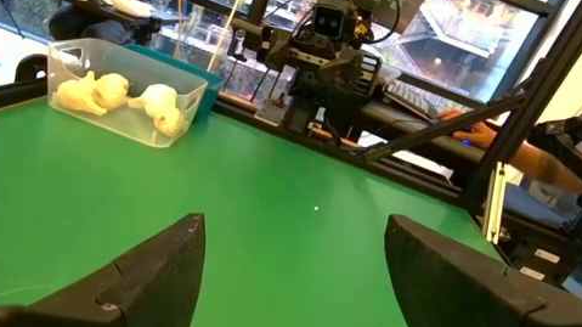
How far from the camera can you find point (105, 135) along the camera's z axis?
49.9cm

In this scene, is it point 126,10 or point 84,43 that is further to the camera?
point 126,10

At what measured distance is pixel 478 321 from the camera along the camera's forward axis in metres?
0.069

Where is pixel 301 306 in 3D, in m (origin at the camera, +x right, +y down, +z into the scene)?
(0.009, 0.128, 0.353)

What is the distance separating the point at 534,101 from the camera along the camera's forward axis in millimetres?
722

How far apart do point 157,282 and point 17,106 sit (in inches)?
20.93

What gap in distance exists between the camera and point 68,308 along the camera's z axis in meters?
0.058

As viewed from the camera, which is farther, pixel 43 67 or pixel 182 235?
pixel 43 67

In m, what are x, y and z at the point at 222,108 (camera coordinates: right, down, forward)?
(-0.134, -0.107, 0.764)

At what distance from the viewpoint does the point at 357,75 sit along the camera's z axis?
0.571 metres

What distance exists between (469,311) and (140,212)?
0.363 meters

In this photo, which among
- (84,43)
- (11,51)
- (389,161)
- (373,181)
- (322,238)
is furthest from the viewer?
(11,51)

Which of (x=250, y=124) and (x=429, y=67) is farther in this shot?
(x=429, y=67)

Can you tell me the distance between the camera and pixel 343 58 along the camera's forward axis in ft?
1.838

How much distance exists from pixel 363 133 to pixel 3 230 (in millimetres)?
876

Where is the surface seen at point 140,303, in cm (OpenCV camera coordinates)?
(-2.6, 2.4, 6.5)

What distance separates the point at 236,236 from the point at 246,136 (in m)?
0.310

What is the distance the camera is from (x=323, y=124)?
785mm

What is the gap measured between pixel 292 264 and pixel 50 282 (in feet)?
0.726

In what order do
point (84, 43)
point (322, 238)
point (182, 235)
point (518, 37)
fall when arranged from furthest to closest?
point (518, 37) → point (84, 43) → point (322, 238) → point (182, 235)

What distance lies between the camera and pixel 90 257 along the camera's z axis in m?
0.306

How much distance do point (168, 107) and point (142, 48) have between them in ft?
0.850

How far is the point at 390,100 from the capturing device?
1.127 metres
